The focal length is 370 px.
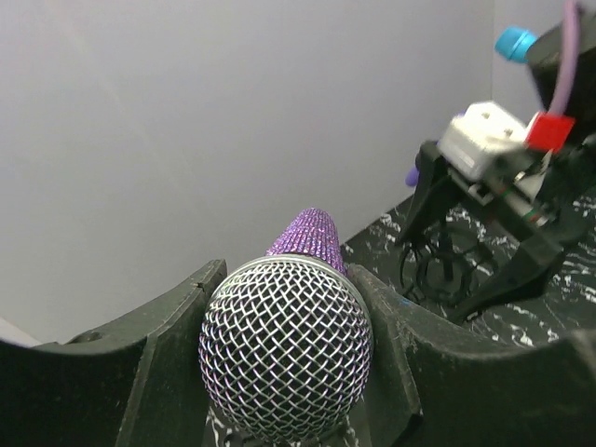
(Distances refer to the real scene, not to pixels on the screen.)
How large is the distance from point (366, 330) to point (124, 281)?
29.00 inches

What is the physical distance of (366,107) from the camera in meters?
0.815

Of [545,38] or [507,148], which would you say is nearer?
[507,148]

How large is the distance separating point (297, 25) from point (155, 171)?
373mm

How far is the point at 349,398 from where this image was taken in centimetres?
9.8

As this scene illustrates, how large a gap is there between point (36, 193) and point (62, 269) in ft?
0.508

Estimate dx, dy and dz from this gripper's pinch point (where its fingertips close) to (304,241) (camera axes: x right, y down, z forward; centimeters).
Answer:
(0.7, -1.2, 0.4)

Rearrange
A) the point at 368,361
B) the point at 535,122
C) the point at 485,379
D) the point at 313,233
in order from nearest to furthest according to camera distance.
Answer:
the point at 485,379 → the point at 368,361 → the point at 313,233 → the point at 535,122

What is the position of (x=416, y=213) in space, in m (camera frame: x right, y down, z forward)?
(0.122, -0.012, 0.353)

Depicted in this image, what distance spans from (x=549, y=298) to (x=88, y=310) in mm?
896

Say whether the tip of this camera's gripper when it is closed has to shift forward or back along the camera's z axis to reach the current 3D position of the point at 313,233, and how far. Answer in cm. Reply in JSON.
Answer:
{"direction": "forward", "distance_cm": 2.2}

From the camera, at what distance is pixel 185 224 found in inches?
29.39

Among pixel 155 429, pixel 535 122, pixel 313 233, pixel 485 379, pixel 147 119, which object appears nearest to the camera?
pixel 485 379

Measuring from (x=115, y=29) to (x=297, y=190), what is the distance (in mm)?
456

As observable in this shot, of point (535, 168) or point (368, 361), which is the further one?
point (535, 168)

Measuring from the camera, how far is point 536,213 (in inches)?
10.01

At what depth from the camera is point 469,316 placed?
32.6 centimetres

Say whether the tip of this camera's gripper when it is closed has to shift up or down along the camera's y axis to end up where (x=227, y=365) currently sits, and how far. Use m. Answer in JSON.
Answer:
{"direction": "down", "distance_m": 0.018}

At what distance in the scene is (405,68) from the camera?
2.667ft

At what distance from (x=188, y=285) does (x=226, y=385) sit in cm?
3.3

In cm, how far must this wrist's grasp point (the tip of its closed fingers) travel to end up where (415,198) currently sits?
24.2

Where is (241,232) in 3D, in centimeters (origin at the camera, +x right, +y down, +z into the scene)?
(-11.1, 1.3, 81.8)

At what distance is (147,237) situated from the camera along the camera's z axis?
0.721 meters

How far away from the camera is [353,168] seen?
880 mm

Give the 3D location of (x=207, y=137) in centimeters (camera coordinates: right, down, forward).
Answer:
(-15.7, -16.7, 68.4)

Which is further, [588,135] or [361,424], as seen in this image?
[361,424]

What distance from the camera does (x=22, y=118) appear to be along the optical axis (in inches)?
21.15
